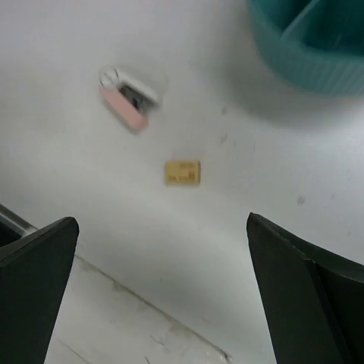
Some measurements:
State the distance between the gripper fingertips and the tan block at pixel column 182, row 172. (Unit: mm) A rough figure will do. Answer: 144 millimeters
